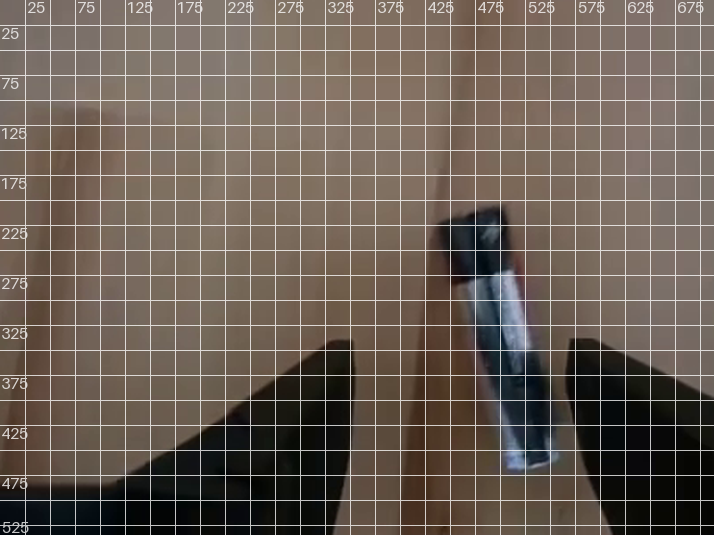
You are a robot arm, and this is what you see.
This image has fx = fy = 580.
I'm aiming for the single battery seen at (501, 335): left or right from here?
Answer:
right
